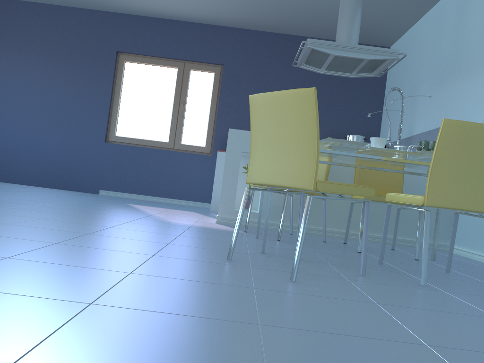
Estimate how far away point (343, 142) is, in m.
2.181
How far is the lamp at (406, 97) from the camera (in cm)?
427.1
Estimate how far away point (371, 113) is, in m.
5.018
